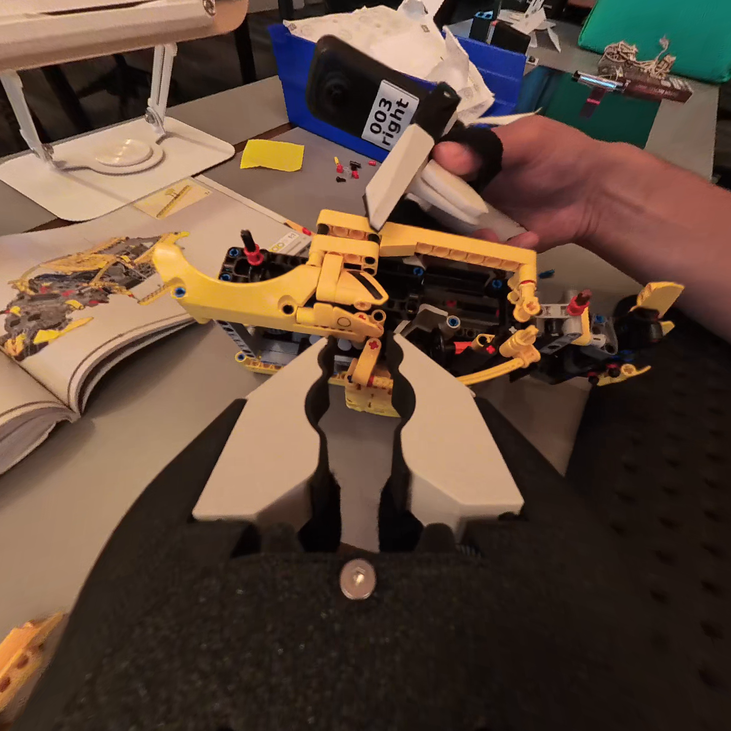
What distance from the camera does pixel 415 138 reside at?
148 millimetres

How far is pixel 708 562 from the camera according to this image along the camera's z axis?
172 millimetres

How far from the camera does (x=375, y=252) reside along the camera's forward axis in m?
0.138

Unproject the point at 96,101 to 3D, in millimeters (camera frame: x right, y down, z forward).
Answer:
(-1602, -1573, 1829)

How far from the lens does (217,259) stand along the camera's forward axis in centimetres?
29.9

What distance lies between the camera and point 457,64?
356 millimetres

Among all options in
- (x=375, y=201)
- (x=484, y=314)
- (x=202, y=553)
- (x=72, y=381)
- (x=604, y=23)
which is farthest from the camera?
(x=604, y=23)

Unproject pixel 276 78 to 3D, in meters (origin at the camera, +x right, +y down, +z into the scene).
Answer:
(-0.168, -0.539, 0.576)

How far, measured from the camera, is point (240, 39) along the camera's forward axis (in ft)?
5.778

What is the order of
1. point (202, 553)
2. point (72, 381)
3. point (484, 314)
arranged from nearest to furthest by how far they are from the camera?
point (202, 553) → point (484, 314) → point (72, 381)

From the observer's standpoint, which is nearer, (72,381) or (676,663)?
(676,663)

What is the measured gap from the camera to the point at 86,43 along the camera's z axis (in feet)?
0.804

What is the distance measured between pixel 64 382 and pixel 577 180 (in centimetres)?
35.8

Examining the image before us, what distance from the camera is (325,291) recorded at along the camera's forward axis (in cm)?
12.9

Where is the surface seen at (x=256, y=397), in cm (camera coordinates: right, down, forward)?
(-3.4, 1.0, 9.4)

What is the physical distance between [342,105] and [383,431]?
23.7 centimetres

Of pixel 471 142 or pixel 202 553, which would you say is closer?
pixel 202 553

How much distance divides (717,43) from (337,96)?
1234 mm

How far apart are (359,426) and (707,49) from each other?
134.8 centimetres

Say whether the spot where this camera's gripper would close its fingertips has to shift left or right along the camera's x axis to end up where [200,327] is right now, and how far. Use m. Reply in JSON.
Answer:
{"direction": "left", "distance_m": 0.138}

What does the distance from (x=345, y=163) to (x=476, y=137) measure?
12.60 inches

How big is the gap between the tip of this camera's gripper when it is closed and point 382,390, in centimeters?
2.9

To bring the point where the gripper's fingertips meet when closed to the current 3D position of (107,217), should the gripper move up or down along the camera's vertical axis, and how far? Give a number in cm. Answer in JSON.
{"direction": "up", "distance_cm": 13.9}

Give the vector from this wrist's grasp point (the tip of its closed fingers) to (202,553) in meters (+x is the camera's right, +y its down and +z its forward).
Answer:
(-0.030, 0.049, -0.096)

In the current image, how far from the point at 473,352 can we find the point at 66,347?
0.839ft

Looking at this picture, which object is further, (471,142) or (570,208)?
(570,208)

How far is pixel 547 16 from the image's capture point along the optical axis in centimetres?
196.9
